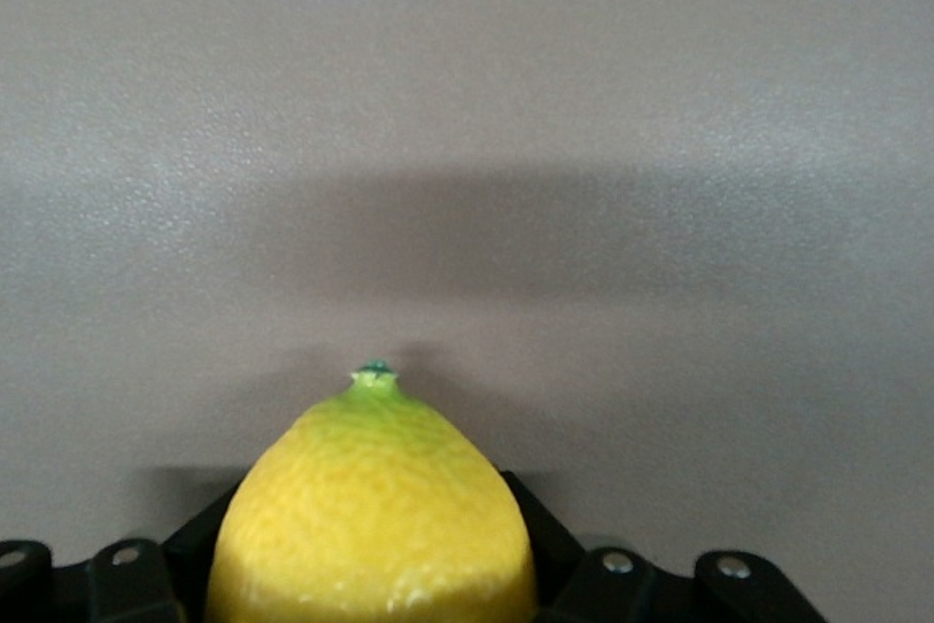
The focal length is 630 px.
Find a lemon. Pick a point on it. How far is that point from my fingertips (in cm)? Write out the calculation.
Where the fingertips would meet: pixel (386, 506), depth: about 16.4 cm
Lemon: pixel (376, 533), depth: about 9.7 cm
Ahead = object depth - fingertip depth = 9.7 - 16.4 = -6.7 cm
Right of the fingertips: about 0.3 cm
Down from the fingertips: about -2.1 cm
Straight-line distance = sqrt(ahead^2 + right^2 + down^2) = sqrt((-6.7)^2 + 0.3^2 + (-2.1)^2) = 7.0 cm
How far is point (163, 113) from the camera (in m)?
0.137
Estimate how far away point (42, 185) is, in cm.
13.7
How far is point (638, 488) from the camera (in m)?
0.150
